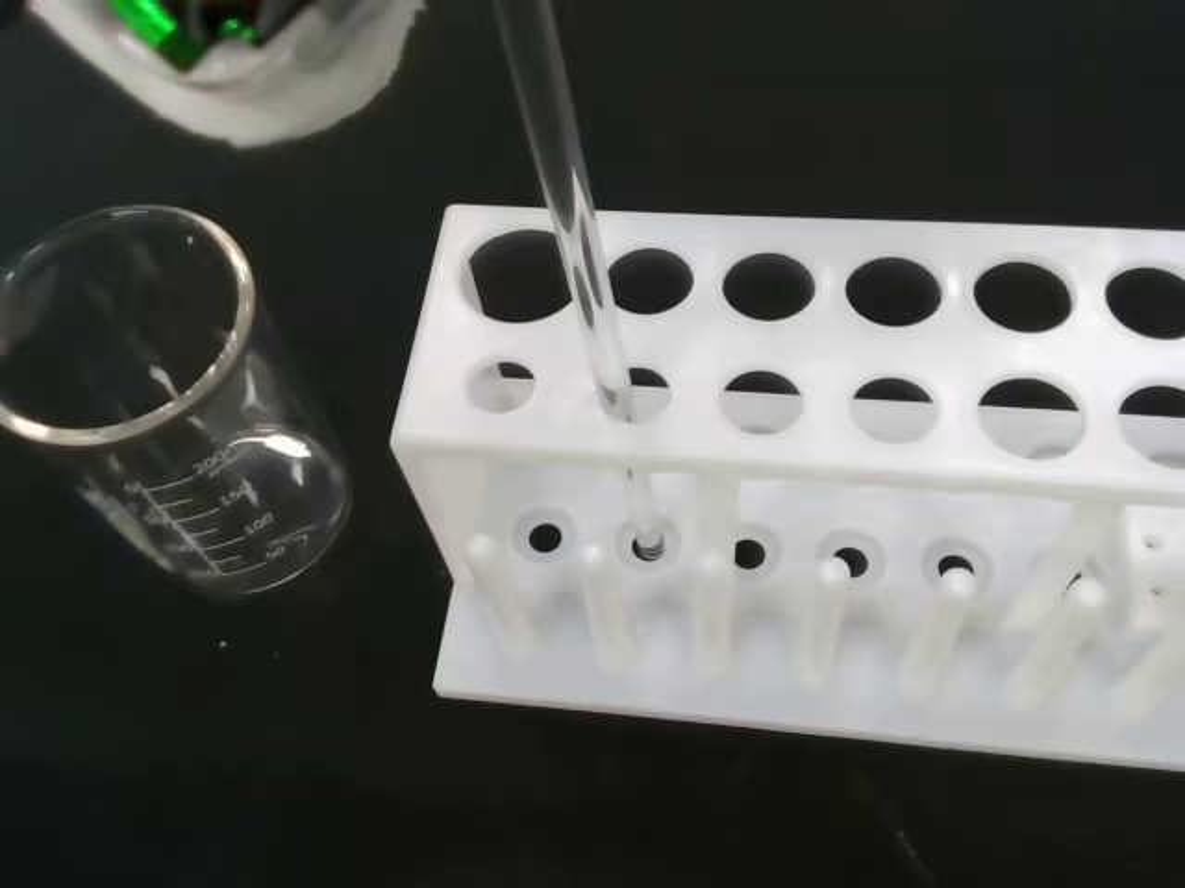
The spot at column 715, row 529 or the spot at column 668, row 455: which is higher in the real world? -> the spot at column 668, row 455
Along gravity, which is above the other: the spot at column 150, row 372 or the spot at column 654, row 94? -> the spot at column 150, row 372
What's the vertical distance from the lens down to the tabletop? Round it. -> approximately 30 centimeters
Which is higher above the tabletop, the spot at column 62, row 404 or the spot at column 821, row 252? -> the spot at column 821, row 252
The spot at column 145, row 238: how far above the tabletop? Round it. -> approximately 9 centimeters
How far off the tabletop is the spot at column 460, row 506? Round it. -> approximately 5 centimeters
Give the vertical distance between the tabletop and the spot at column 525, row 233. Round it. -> approximately 8 centimeters
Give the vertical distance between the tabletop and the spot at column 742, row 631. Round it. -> approximately 0 centimeters
